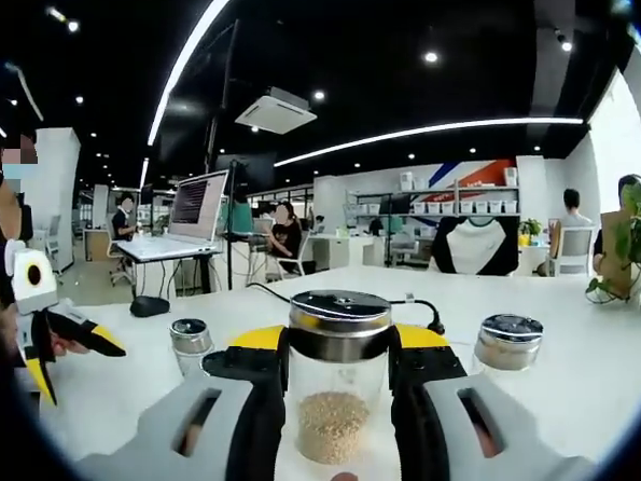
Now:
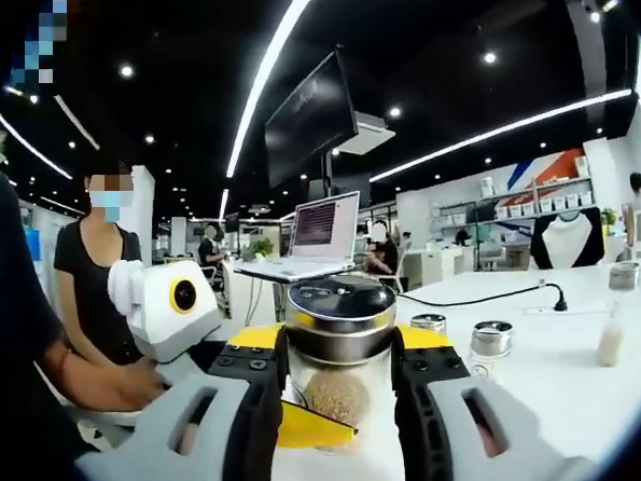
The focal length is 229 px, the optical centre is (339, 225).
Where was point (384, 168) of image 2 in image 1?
[303, 150]
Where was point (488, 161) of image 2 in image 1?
[411, 157]
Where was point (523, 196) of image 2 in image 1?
[443, 195]
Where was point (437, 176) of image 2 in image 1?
[357, 164]
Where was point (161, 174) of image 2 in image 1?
[86, 137]
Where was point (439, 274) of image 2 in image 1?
[345, 260]
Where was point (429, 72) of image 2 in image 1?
[365, 61]
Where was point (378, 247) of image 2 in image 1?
[281, 229]
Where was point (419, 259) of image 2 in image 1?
[327, 244]
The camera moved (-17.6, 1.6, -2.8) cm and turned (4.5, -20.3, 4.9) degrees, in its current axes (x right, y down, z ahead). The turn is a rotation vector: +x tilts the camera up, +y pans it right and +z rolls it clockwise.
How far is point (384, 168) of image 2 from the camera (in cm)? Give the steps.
Match in image 1: (303, 150)
Lens distortion: small
Corrected for the turn = (303, 150) rotated by (-4.5, 20.3, -4.9) degrees = (379, 169)
Parallax in x = 379 - 384 = -5 px, too small to triangulate
Estimated depth ≈ 515.3 cm
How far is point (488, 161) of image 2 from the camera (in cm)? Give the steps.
Match in image 1: (411, 157)
Lens distortion: too large to triangulate
Estimated depth ≈ 433.9 cm
